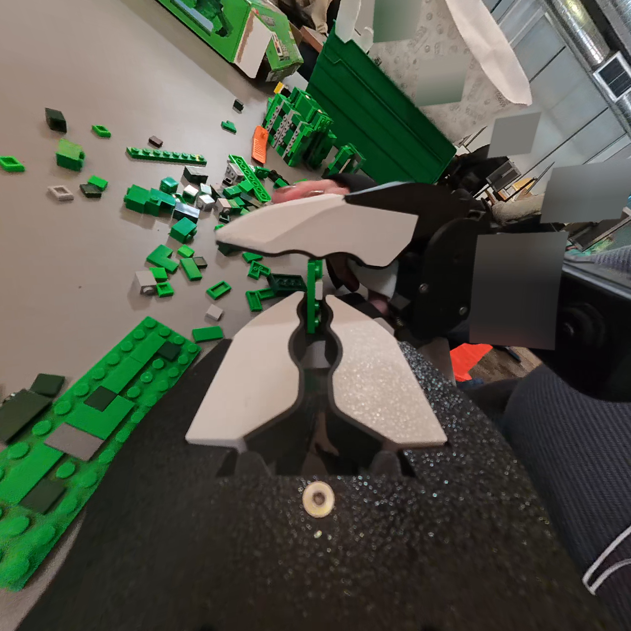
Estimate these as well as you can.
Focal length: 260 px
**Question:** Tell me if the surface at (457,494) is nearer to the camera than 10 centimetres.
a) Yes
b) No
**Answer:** a

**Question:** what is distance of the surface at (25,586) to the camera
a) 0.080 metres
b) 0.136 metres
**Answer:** a

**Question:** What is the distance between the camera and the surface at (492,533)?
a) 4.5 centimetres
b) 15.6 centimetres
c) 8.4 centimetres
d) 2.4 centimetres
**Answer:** a

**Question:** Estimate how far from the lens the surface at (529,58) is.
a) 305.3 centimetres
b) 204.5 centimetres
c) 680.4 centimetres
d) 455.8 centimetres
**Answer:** d

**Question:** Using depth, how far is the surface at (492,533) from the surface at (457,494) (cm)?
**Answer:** 0.9 centimetres

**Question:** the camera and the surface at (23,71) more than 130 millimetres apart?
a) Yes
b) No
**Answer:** a

